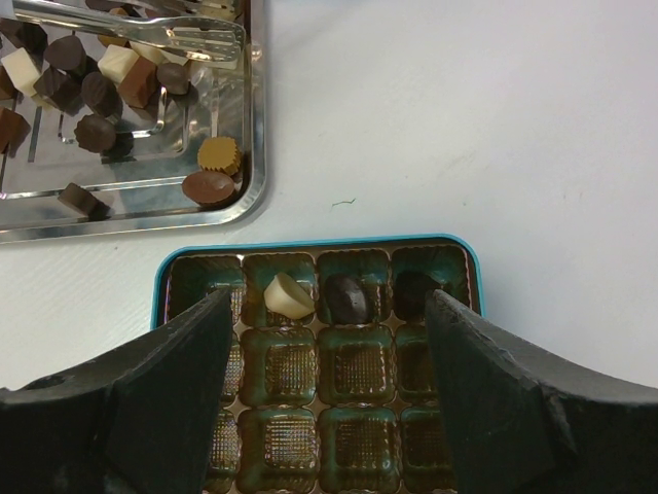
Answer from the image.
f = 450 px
sensor-to-point (x=629, y=85) distance = 32.7 centimeters
point (x=66, y=136) depth estimate = 35.8 centimeters
point (x=479, y=99) distance to camera = 33.5 centimeters
depth reading for point (x=249, y=258) = 25.8 centimeters
point (x=373, y=290)/point (x=75, y=49) closer to camera = point (x=373, y=290)
point (x=187, y=448) depth estimate = 10.2 centimeters
distance point (x=75, y=49) to point (x=187, y=448) = 37.2 centimeters
